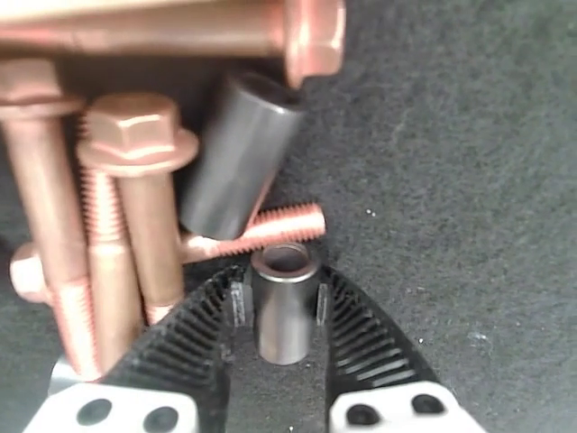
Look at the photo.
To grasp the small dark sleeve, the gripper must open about 19 millimeters.
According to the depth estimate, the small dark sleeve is 119 millimeters from the camera.
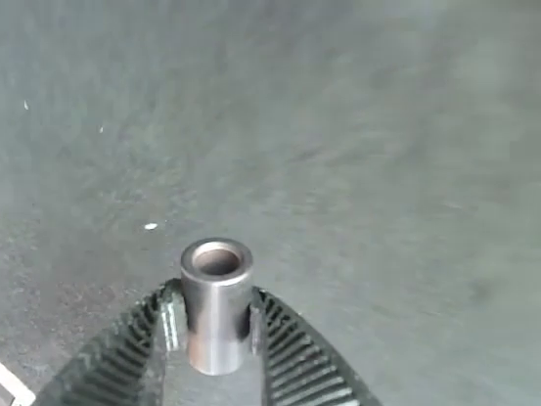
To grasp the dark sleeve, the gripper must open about 17 millimeters.
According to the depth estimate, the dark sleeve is 118 millimeters from the camera.
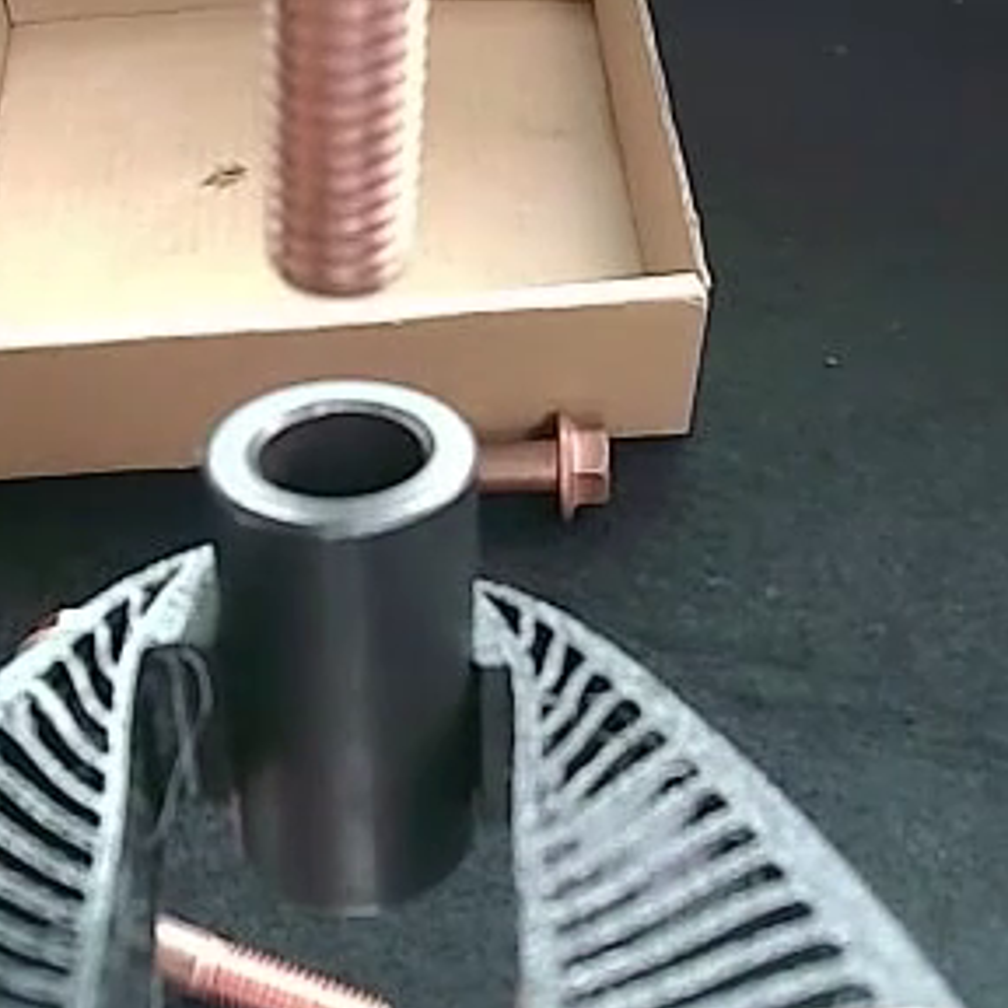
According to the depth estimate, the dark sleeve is 111 millimeters from the camera.
